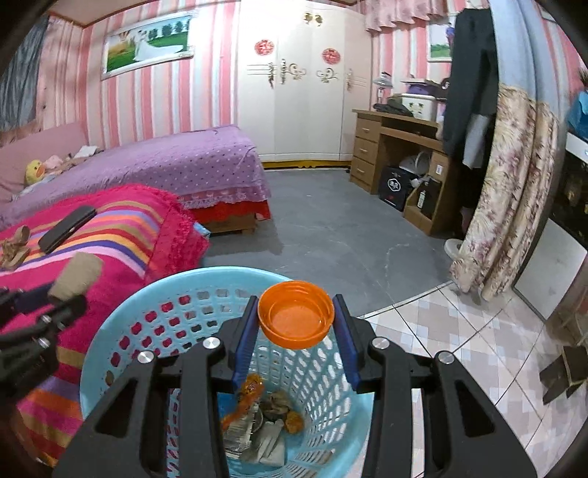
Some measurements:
Question: What is the depth value of the wooden desk seen at (390, 147)? A rough figure will do. Tell me briefly.
Answer: That's 1.7 metres.

Question: distance camera the white wardrobe seen at (301, 92)
A rough figure will do. Tell me briefly.
Answer: Looks like 2.1 metres.

Question: Estimate depth: the orange bottle cap seen at (296, 314). A rough figure will do. Tell me briefly.
Answer: Somewhere near 0.1 metres.

Question: What distance is the grey floor seen at (331, 228) from the camera at? A rough figure will do. Tell me briefly.
Answer: 1.4 metres from the camera.

Question: What's the range from the camera to the spot at (188, 81)? A rough figure will do. Tell me briefly.
Answer: Somewhere near 2.1 metres.

Question: depth from camera for the spot at (341, 136)
A rough figure will do. Tell me briefly.
Answer: Close to 2.5 metres.

Question: What distance is there between the white wardrobe seen at (301, 92) and the purple spread seen at (165, 162)? A rough figure will do. Tell me briefly.
Answer: Close to 1.8 metres.

Question: Depth-wise, which is further back, the spot at (175, 200) or the purple spread seen at (165, 162)? Tell me briefly.
Answer: It would be the purple spread seen at (165, 162).

